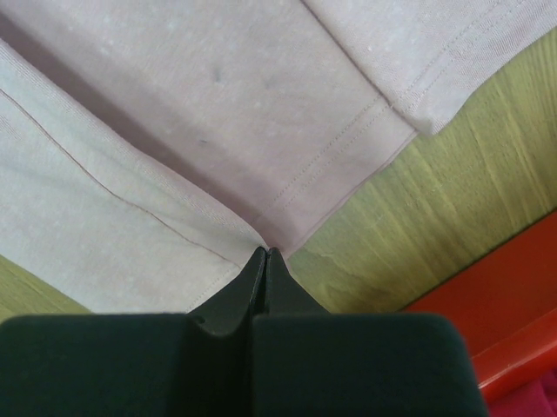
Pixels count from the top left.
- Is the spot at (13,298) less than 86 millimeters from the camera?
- No
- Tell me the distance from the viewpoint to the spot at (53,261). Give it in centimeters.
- 18.4 centimeters
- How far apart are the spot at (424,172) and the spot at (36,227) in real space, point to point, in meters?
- 0.207 meters
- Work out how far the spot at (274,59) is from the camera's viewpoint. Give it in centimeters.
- 15.6 centimeters
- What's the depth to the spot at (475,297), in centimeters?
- 18.6 centimeters
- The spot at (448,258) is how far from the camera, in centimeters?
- 20.6 centimeters
